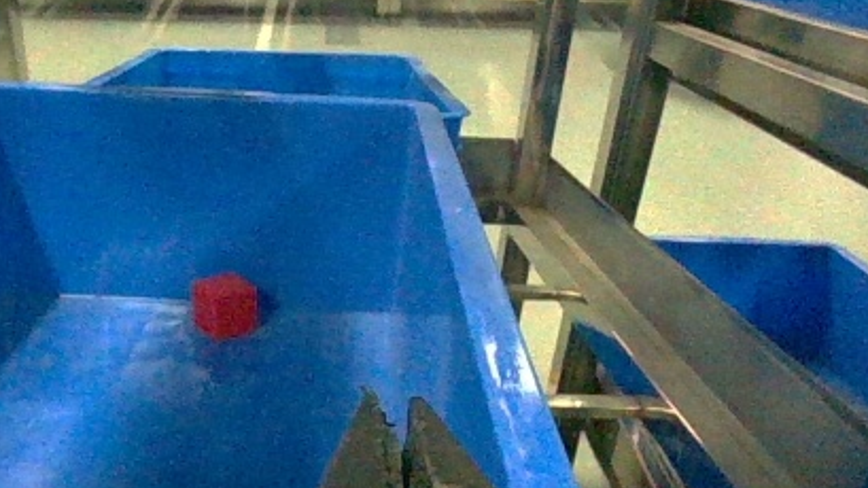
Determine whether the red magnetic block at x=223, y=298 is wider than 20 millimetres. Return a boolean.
true
